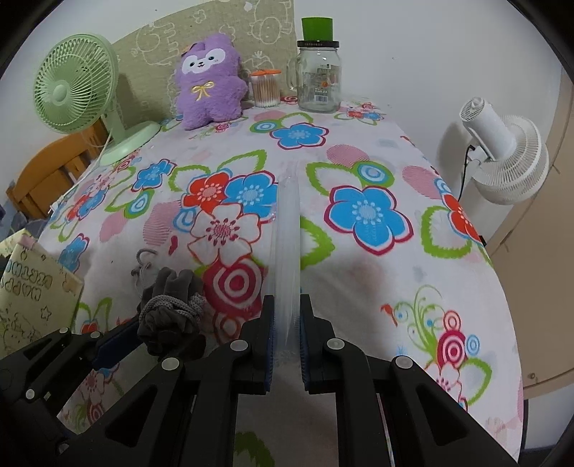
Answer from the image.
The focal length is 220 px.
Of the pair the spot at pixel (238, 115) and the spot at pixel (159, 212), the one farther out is the spot at pixel (238, 115).
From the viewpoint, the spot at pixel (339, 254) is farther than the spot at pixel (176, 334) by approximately 5.9 cm.
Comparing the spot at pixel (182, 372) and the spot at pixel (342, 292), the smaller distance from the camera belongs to the spot at pixel (182, 372).
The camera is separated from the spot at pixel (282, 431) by 9.4 cm.
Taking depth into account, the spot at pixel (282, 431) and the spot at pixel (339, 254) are 12.9 cm apart.
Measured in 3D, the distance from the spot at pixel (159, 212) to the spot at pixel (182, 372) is 19.7 cm.
